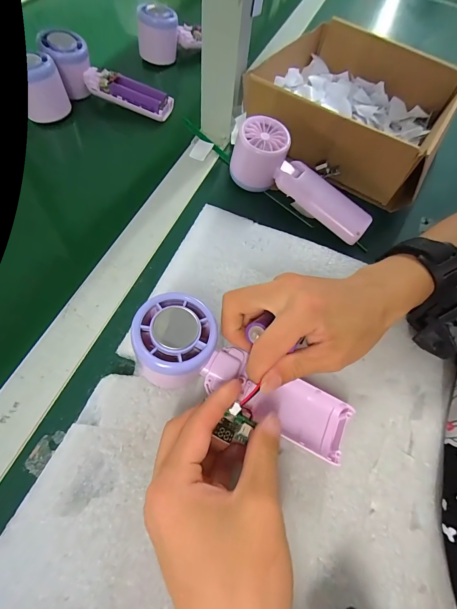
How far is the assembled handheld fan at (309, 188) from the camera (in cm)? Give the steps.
Edge pixels: (234, 145), (372, 218)
Physical size ≈ 16.7 cm
Apparent size = √((372 − 234)² + (218 − 145)²) = 156 px
Focal length ≈ 310 px
Distance from the camera = focal length × physical size / apparent size = 310 × 16.7 / 156 = 33.2 cm
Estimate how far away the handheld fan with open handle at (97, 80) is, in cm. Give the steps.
Edge pixels: (36, 36), (163, 122)
Physical size ≈ 19.7 cm
Apparent size = √((163 − 36)² + (122 − 36)²) = 153 px
Distance from the camera = focal length × physical size / apparent size = 310 × 19.7 / 153 = 39.9 cm
